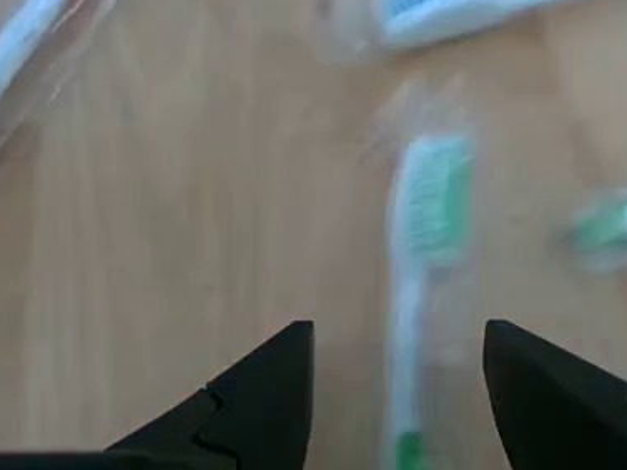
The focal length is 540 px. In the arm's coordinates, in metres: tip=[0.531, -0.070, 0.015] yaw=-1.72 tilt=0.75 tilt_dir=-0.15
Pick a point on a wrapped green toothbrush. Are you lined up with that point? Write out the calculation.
Wrapped green toothbrush: pixel (421, 256)
Where the gripper would land if it went straight down: (394, 346)
Offset right in the image ≈ 0.007 m
Offset up in the image ≈ 0.020 m
Image right, in the arm's axes = (cos(yaw), sin(yaw)) = (cos(-1.72), sin(-1.72)) = (-0.149, -0.989)
Image up, in the arm's axes = (-sin(yaw), cos(yaw)) = (0.989, -0.149)
Move = offset right × image right + offset up × image up = 0.007 × (-0.149, -0.989) + 0.020 × (0.989, -0.149) = (0.019, -0.010) m
Goal = tip + move = (0.531, -0.070) + (0.019, -0.010) = (0.550, -0.080) m
Distance to move = √(0.019² + (-0.010)²) = 0.021 m
Lined up (within 0.02 m)? 0.021 ≥ 0.02, so no
